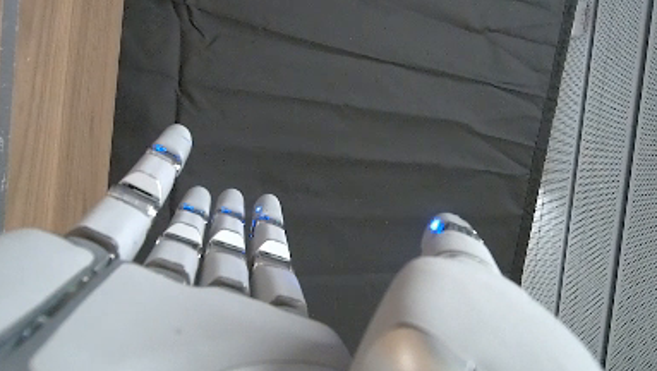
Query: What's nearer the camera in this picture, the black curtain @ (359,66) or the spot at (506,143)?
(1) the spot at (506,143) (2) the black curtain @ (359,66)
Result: (2)
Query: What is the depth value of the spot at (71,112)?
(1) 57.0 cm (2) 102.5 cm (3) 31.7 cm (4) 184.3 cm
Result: (3)
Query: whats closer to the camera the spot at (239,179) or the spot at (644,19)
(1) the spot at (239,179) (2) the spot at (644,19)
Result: (1)
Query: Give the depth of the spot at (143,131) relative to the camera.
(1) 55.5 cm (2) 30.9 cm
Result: (1)
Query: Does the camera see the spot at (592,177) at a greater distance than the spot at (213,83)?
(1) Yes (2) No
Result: (1)
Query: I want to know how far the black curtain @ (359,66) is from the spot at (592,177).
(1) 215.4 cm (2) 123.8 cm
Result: (2)
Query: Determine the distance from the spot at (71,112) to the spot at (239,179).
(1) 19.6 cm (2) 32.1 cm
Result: (2)
